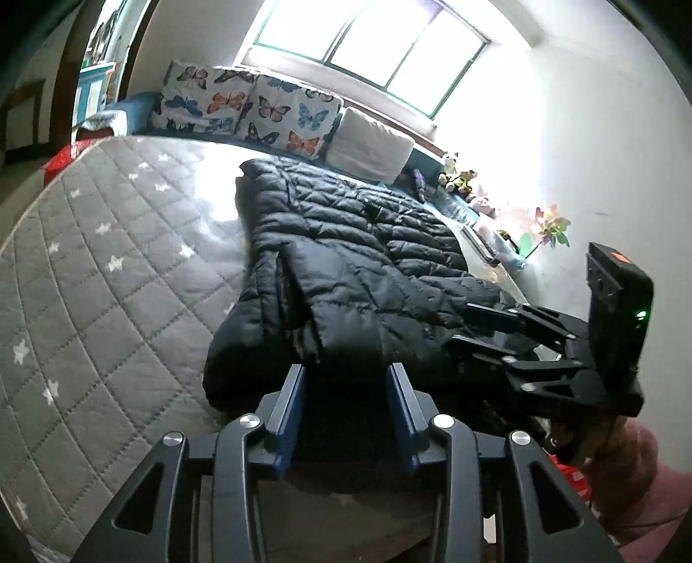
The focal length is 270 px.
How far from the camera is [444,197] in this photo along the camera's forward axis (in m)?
2.01

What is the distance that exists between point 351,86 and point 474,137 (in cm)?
124.1

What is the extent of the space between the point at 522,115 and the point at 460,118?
0.75 metres

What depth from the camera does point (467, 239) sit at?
0.78 meters

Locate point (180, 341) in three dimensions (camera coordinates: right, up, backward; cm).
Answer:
(-14.4, -3.5, -20.0)

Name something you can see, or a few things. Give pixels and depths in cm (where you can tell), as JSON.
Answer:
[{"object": "white pillow", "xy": [372, 145], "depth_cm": 167.0}, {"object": "black quilted puffer jacket", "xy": [368, 269]}, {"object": "grey star-patterned mattress", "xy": [108, 282]}]

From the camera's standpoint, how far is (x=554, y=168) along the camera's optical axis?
1278 millimetres

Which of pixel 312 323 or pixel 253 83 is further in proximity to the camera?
pixel 253 83

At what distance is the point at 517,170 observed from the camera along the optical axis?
156.6cm

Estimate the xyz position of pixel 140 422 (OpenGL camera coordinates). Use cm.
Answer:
(-15.3, -9.1, -14.0)

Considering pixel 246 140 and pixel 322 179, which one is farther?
pixel 246 140

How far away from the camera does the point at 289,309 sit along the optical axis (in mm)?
184

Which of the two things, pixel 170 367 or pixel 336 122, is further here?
pixel 336 122

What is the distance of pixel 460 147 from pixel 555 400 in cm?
269.3

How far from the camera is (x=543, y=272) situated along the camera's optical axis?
1.37 meters

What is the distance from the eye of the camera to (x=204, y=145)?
44.8 centimetres

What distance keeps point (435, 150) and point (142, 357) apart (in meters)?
2.69

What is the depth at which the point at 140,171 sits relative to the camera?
308mm
